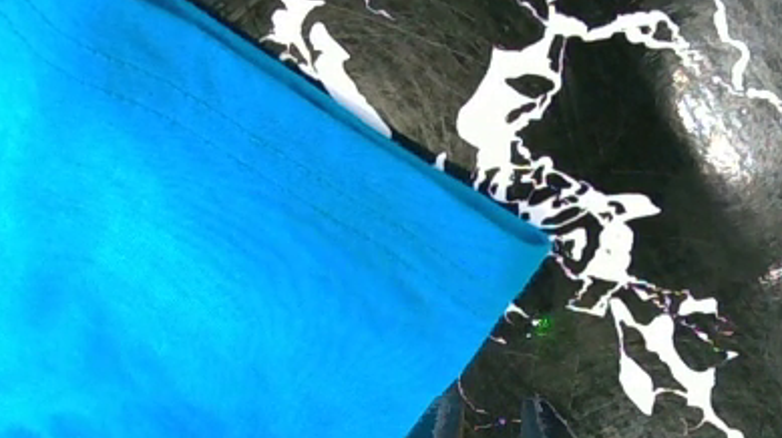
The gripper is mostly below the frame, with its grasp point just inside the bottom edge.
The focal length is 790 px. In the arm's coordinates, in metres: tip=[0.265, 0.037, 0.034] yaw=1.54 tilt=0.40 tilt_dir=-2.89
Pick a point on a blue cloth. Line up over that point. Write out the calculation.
Blue cloth: at (161, 298)
Where the gripper would land: (504, 349)
Offset right in the picture ~ -0.075 m
Offset up in the picture ~ 0.010 m
Picture right, in the arm's axes = (cos(yaw), sin(yaw)) = (cos(1.54), sin(1.54)) = (0.031, 1.000)
Picture up, in the arm's axes = (-sin(yaw), cos(yaw)) = (-1.000, 0.031)
Move = offset right * picture right + offset up * picture up = -0.075 * (0.031, 1.000) + 0.010 * (-1.000, 0.031) = (-0.012, -0.075) m
Target = tip + move = (0.265, 0.037) + (-0.012, -0.075) = (0.253, -0.038) m
Length of the move = sqrt((-0.012)**2 + (-0.075)**2) = 0.076 m
Lined up before moving (within 0.02 m)? 0.076 >= 0.02, so no
